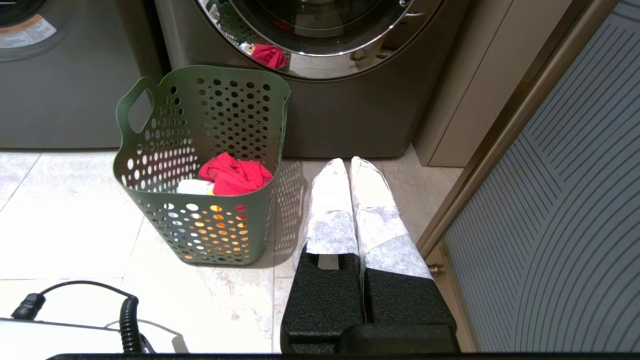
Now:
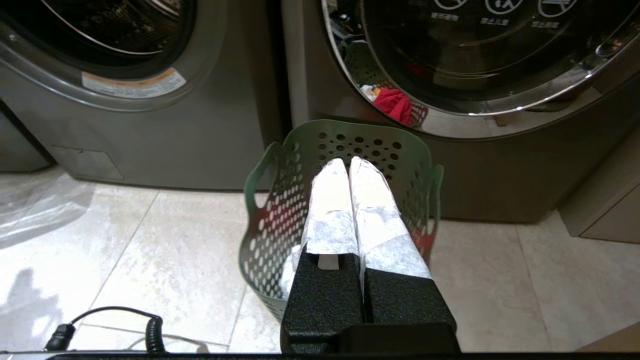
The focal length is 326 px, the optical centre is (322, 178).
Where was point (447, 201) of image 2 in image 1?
[319, 140]
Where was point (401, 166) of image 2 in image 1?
[272, 107]
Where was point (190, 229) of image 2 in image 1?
[79, 186]
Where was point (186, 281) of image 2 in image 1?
[77, 230]
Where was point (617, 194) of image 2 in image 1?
[443, 125]
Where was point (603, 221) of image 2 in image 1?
[439, 149]
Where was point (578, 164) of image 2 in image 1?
[412, 100]
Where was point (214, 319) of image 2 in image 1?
[108, 258]
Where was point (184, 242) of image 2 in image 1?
[73, 197]
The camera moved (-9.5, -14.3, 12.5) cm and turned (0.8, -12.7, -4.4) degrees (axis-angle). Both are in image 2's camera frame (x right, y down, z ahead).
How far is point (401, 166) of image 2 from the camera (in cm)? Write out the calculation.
Same point in image 1: (272, 107)
Lens distortion: small
Corrected for the turn = (272, 107) rotated by (-0.8, 12.7, 4.4) degrees = (350, 111)
Disparity in y = 111 − 166 = -55 px
Pixels from centre = 111 − 178 = -67 px
Depth = (focal length × move down − pixels from centre × move ahead) ÷ disparity = (326 × (-14.3) − (-67) × 12.5) ÷ (-55) = (-4661.8 − (-837.5)) ÷ (-55) = -3824.3 ÷ (-55) = 69.5 cm
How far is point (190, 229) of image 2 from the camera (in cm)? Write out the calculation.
Same point in image 1: (79, 186)
Lens distortion: small
Corrected for the turn = (79, 186) rotated by (-0.8, 12.7, 4.4) degrees = (177, 175)
Disparity in y = 175 − 229 = -54 px
Pixels from centre = 175 − 178 = -3 px
Depth = (focal length × move down − pixels from centre × move ahead) ÷ disparity = (326 × (-14.3) − (-3) × 12.5) ÷ (-54) = (-4661.8 − (-37.5)) ÷ (-54) = -4624.3 ÷ (-54) = 85.6 cm
